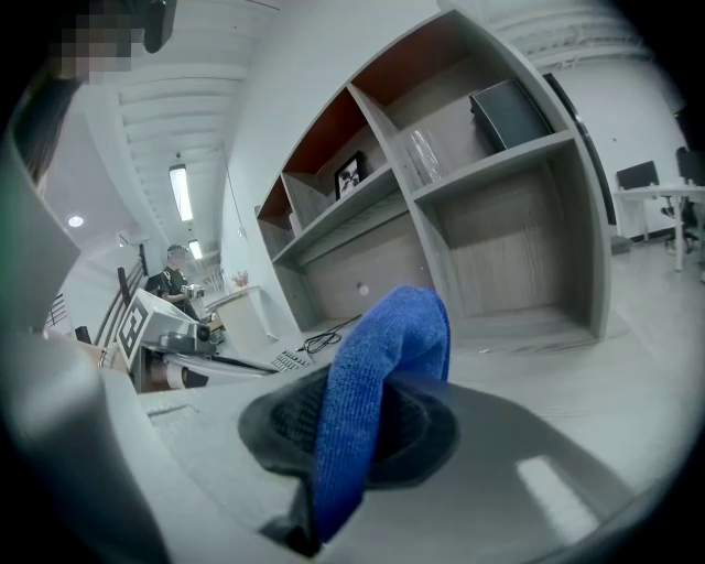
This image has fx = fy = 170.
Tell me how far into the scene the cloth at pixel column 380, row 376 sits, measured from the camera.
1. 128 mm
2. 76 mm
2

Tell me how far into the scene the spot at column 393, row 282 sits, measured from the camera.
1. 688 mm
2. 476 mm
2

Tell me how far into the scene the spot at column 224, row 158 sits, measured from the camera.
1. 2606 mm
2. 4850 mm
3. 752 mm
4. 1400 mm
4

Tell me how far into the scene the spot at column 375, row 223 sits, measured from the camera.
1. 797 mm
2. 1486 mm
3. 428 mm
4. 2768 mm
3

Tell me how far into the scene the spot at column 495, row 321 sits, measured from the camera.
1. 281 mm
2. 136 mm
1

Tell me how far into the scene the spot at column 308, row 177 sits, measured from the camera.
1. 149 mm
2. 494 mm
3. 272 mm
2

